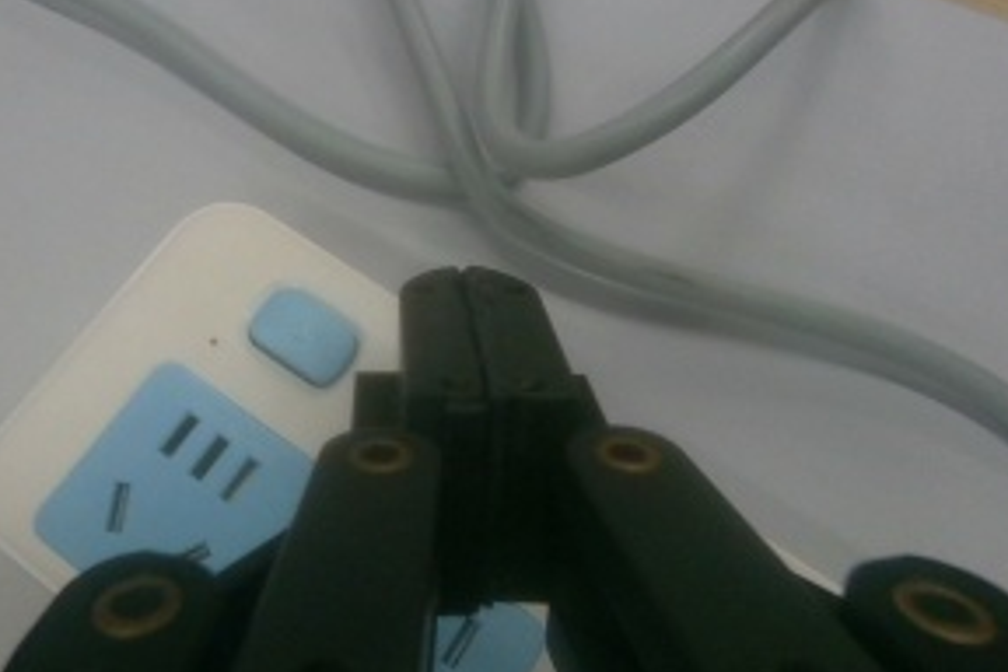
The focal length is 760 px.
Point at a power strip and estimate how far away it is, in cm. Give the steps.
Pixel: (152, 453)
Edge pixels: (50, 585), (330, 258)
Size in pixels = sqrt((330 - 50)**2 + (585 - 258)**2) = 430 px
Physical size ~ 6.9 cm
Depth = focal length * physical size / size in pixels = 760 * 6.9 / 430 = 12.2 cm
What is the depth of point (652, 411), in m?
0.159
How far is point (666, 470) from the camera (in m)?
0.069
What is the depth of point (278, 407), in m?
0.127
